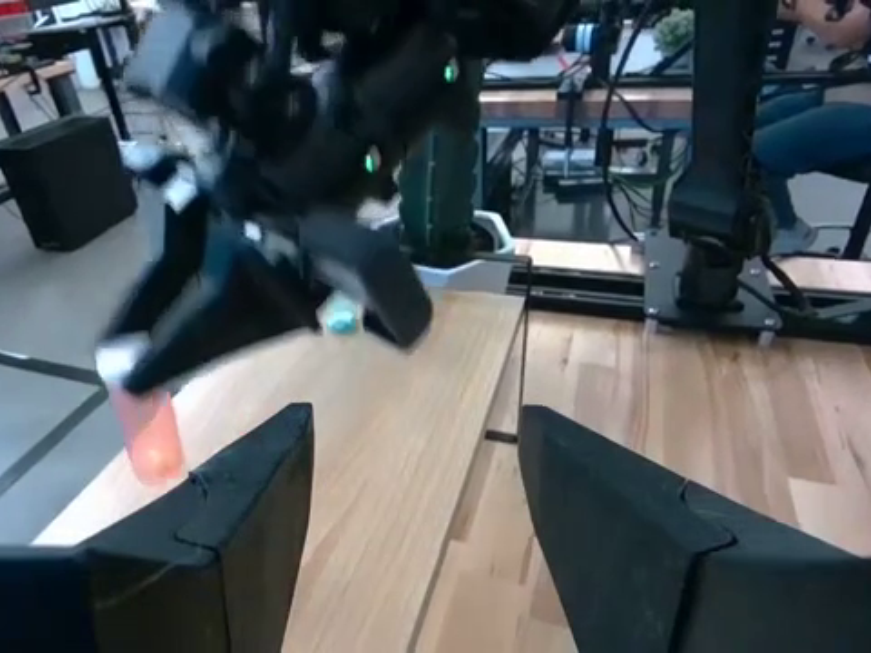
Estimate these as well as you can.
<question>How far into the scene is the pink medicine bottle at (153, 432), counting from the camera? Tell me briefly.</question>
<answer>That's 25.7 centimetres.</answer>
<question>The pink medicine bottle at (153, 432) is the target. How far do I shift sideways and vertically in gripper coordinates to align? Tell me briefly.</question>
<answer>Move the gripper 10.7 centimetres left and 7.4 centimetres down.</answer>
